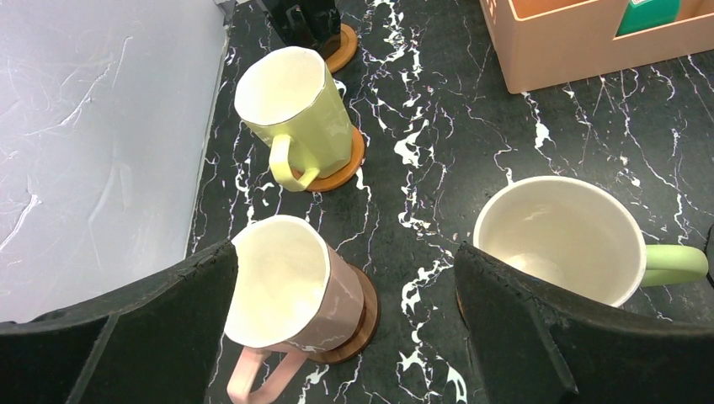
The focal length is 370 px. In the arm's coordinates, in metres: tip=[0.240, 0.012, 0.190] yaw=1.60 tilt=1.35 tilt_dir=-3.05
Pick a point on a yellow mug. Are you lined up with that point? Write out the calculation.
Yellow mug: pixel (289, 105)
Going straight down, the gripper lands at: (410, 319)
Error right in the image ≈ -0.070 m
Error up in the image ≈ 0.156 m
Image right, in the arm's axes = (cos(yaw), sin(yaw)) = (cos(1.60), sin(1.60)) = (-0.029, 1.000)
Image up, in the arm's axes = (-sin(yaw), cos(yaw)) = (-1.000, -0.029)
Move = error right × image right + error up × image up = -0.070 × (-0.029, 1.000) + 0.156 × (-1.000, -0.029) = (-0.154, -0.075) m
Goal = tip + move = (0.240, 0.012) + (-0.154, -0.075) = (0.086, -0.063) m
Length of the move = √((-0.154)² + (-0.075)²) = 0.171 m
Lined up (within 0.02 m)? 0.171 ≥ 0.02, so no
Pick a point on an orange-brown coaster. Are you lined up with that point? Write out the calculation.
Orange-brown coaster: pixel (350, 348)
Going straight down, the gripper lands at: (410, 319)
Error right in the image ≈ -0.050 m
Error up in the image ≈ -0.022 m
Image right, in the arm's axes = (cos(yaw), sin(yaw)) = (cos(1.60), sin(1.60)) = (-0.029, 1.000)
Image up, in the arm's axes = (-sin(yaw), cos(yaw)) = (-1.000, -0.029)
Move = error right × image right + error up × image up = -0.050 × (-0.029, 1.000) + (-0.022) × (-1.000, -0.029) = (0.023, -0.049) m
Goal = tip + move = (0.240, 0.012) + (0.023, -0.049) = (0.263, -0.037) m
Length of the move = √(0.023² + (-0.049)²) = 0.054 m
Lined up (within 0.02 m)? 0.054 ≥ 0.02, so no
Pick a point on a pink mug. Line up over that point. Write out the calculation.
Pink mug: pixel (298, 296)
Going straight down, the gripper lands at: (410, 319)
Error right in the image ≈ -0.080 m
Error up in the image ≈ 0.013 m
Image right, in the arm's axes = (cos(yaw), sin(yaw)) = (cos(1.60), sin(1.60)) = (-0.029, 1.000)
Image up, in the arm's axes = (-sin(yaw), cos(yaw)) = (-1.000, -0.029)
Move = error right × image right + error up × image up = -0.080 × (-0.029, 1.000) + 0.013 × (-1.000, -0.029) = (-0.011, -0.080) m
Goal = tip + move = (0.240, 0.012) + (-0.011, -0.080) = (0.229, -0.068) m
Length of the move = √((-0.011)² + (-0.080)²) = 0.081 m
Lined up already (within 0.02 m)? 0.081 ≥ 0.02, so no
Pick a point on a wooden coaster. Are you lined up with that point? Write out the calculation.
Wooden coaster: pixel (338, 59)
Going straight down, the gripper lands at: (410, 319)
Error right in the image ≈ -0.066 m
Error up in the image ≈ 0.318 m
Image right, in the arm's axes = (cos(yaw), sin(yaw)) = (cos(1.60), sin(1.60)) = (-0.029, 1.000)
Image up, in the arm's axes = (-sin(yaw), cos(yaw)) = (-1.000, -0.029)
Move = error right × image right + error up × image up = -0.066 × (-0.029, 1.000) + 0.318 × (-1.000, -0.029) = (-0.316, -0.075) m
Goal = tip + move = (0.240, 0.012) + (-0.316, -0.075) = (-0.076, -0.063) m
Length of the move = √((-0.316)² + (-0.075)²) = 0.325 m
Lined up (within 0.02 m)? 0.325 ≥ 0.02, so no
